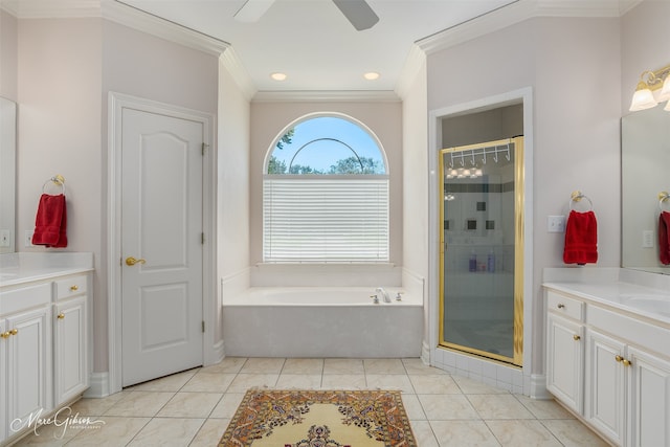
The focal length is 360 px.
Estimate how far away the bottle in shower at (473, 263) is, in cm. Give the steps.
Edge pixels: (472, 252), (472, 272)
Actual size: about 17.2 cm
Size in pixels = 272 - 252 = 20 px
Distance = focal length * actual size / size in pixels = 360 * 17.2 / 20 = 309.6 cm
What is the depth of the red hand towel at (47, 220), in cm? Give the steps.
Edge pixels: (49, 193), (49, 247)
Actual size: about 36.6 cm
Size in pixels = 247 - 193 = 54 px
Distance = focal length * actual size / size in pixels = 360 * 36.6 / 54 = 244.0 cm
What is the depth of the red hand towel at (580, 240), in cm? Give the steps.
Edge pixels: (580, 211), (580, 264)
Actual size: about 35.9 cm
Size in pixels = 264 - 211 = 53 px
Distance = focal length * actual size / size in pixels = 360 * 35.9 / 53 = 243.8 cm
